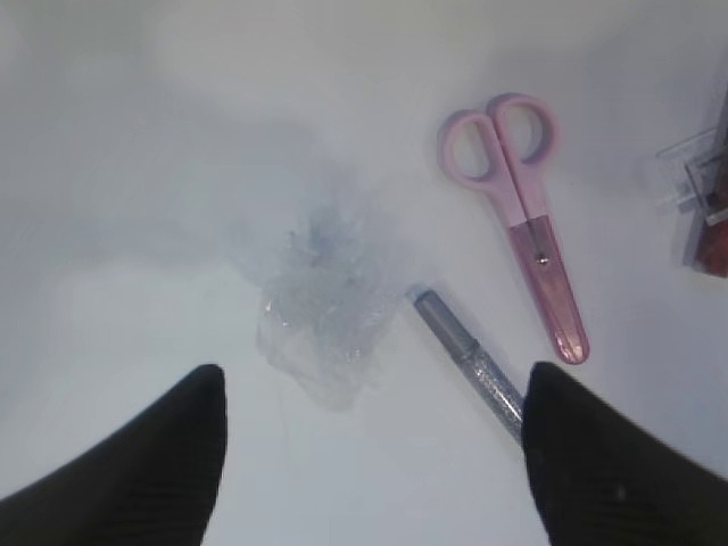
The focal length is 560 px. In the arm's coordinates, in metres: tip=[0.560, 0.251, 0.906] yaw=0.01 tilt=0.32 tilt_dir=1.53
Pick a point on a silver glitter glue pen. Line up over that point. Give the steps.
Silver glitter glue pen: pixel (476, 364)
Going straight down, the gripper lands at: (365, 308)
Gap right in the image ≈ 0.049 m
Gap up in the image ≈ -0.022 m
Image right, in the arm's axes = (cos(yaw), sin(yaw)) = (cos(0.01), sin(0.01)) = (1.000, 0.010)
Image up, in the arm's axes = (-sin(yaw), cos(yaw)) = (-0.010, 1.000)
Move = gap right × image right + gap up × image up = 0.049 × (1.000, 0.010) + (-0.022) × (-0.010, 1.000) = (0.049, -0.022) m
Target = tip + move = (0.560, 0.251) + (0.049, -0.022) = (0.609, 0.229) m
Length of the move = √(0.049² + (-0.022)²) = 0.054 m
Lined up before moving (within 0.02 m)? 0.054 ≥ 0.02, so no
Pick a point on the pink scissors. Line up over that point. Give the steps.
Pink scissors: pixel (512, 182)
Going straight down, the gripper lands at: (365, 308)
Gap right in the image ≈ 0.065 m
Gap up in the image ≈ 0.058 m
Image right, in the arm's axes = (cos(yaw), sin(yaw)) = (cos(0.01), sin(0.01)) = (1.000, 0.010)
Image up, in the arm's axes = (-sin(yaw), cos(yaw)) = (-0.010, 1.000)
Move = gap right × image right + gap up × image up = 0.065 × (1.000, 0.010) + 0.058 × (-0.010, 1.000) = (0.064, 0.059) m
Target = tip + move = (0.560, 0.251) + (0.064, 0.059) = (0.624, 0.310) m
Length of the move = √(0.064² + 0.059²) = 0.087 m
Lined up before moving (within 0.02 m)? 0.087 ≥ 0.02, so no
